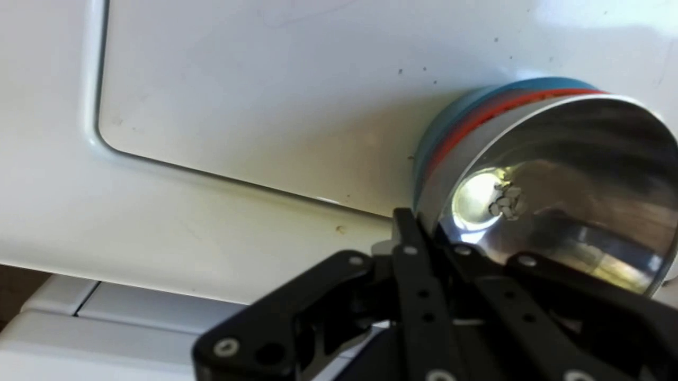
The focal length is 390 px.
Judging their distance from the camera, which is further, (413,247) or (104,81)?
(104,81)

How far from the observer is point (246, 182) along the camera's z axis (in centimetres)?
24.0

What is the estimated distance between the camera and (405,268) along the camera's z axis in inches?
4.50

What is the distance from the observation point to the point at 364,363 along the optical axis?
0.083m

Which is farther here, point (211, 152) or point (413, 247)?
point (211, 152)

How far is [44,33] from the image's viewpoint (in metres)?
0.197

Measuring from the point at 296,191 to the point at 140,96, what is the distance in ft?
0.335

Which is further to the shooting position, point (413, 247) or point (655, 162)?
point (655, 162)

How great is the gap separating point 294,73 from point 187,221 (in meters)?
0.114

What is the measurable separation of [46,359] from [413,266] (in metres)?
0.291

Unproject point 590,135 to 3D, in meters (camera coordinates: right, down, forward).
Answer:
(0.116, -0.027, 0.182)

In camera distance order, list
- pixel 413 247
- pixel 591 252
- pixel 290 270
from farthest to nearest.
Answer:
pixel 290 270 > pixel 591 252 > pixel 413 247

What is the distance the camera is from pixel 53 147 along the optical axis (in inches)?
8.59

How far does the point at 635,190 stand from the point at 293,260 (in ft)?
0.640

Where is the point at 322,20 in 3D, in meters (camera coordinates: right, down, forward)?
(-0.010, -0.091, 0.206)

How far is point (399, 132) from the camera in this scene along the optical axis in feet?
0.771

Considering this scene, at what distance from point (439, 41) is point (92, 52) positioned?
0.185 meters

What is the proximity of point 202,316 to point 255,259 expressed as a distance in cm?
11.1

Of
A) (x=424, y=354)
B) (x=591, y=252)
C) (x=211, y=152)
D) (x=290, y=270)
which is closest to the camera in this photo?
(x=424, y=354)

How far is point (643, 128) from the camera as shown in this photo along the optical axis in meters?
0.164

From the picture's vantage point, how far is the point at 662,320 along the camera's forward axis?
0.308 feet

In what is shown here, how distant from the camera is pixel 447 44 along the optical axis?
21.7 cm

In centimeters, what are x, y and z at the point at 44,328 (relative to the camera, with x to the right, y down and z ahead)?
(-21.6, 9.9, 28.2)
